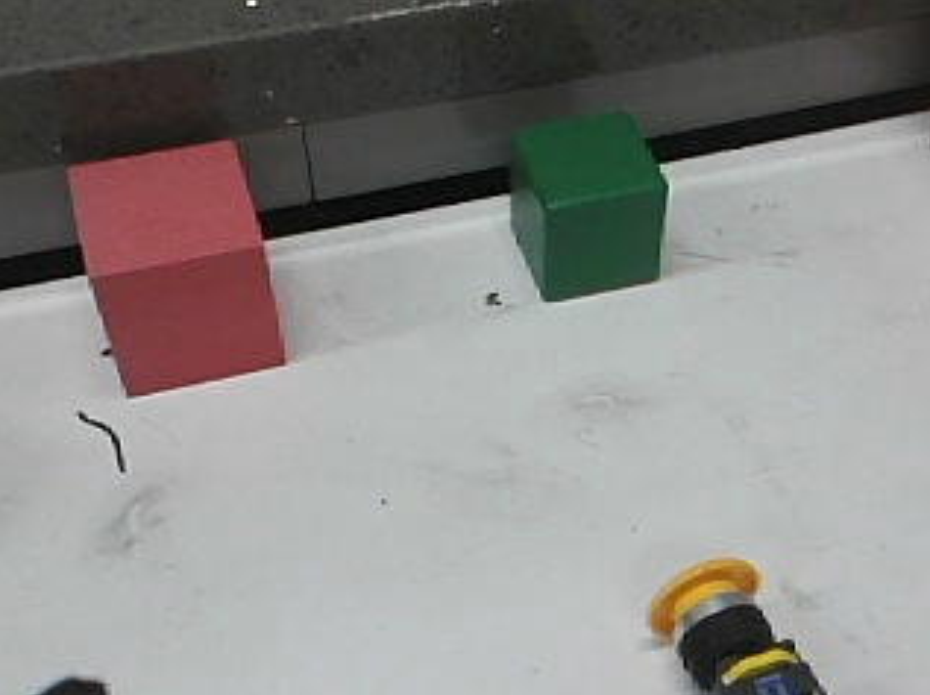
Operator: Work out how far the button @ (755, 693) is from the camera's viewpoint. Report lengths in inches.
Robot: 16.0 inches
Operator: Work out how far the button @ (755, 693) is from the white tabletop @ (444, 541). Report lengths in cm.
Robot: 12.7 centimetres
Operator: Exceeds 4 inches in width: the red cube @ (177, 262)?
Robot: no
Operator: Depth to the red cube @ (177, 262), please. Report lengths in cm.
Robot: 48.0 centimetres
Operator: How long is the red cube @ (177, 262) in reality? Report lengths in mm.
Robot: 82 millimetres
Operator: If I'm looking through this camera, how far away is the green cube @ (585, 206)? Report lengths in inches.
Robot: 20.6 inches
